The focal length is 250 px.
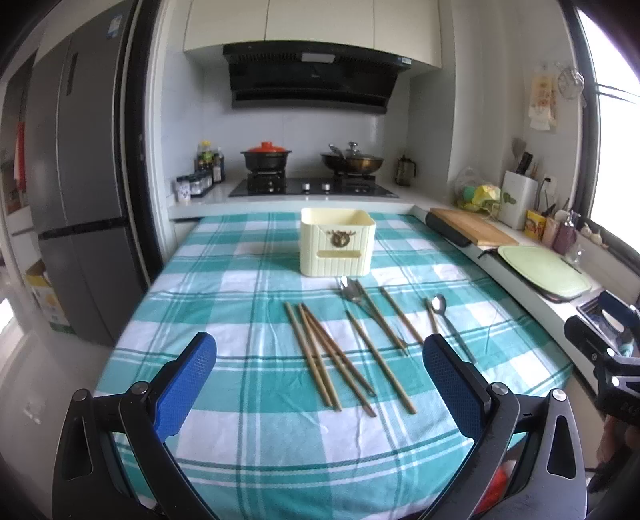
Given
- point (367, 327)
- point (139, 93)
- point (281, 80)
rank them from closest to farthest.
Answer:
point (367, 327) < point (139, 93) < point (281, 80)

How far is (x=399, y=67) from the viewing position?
2.979 feet

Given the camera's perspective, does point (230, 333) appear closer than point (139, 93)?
Yes

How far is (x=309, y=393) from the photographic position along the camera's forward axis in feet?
0.992

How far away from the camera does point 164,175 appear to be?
796mm

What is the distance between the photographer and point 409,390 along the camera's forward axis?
0.303 m

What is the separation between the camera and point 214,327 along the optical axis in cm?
40.2

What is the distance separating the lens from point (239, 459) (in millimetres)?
205

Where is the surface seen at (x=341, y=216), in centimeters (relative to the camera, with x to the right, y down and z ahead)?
(5.9, -12.4, 62.0)

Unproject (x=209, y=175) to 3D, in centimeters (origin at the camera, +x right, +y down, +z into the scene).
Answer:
(-55.4, -45.7, 111.4)

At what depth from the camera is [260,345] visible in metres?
0.376

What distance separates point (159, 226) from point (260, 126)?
33.20 inches

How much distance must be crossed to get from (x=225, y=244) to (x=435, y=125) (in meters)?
1.186

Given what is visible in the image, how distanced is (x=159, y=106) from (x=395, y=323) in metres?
1.032

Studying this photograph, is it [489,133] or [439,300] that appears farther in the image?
[489,133]

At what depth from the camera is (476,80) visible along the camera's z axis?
30.94 inches

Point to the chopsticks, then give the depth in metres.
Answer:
(320, 356), 0.360 metres

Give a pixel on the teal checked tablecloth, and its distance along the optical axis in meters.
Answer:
(240,288), 0.508 meters

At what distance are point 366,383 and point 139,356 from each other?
0.368m
